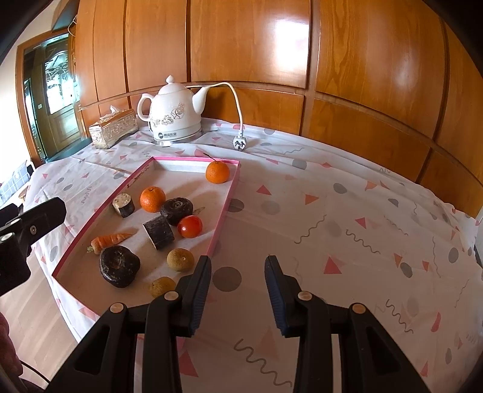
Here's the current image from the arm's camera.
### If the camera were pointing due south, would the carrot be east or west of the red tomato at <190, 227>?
east

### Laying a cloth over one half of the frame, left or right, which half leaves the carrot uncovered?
right

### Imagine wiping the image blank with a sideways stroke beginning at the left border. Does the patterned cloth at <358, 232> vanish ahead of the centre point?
no

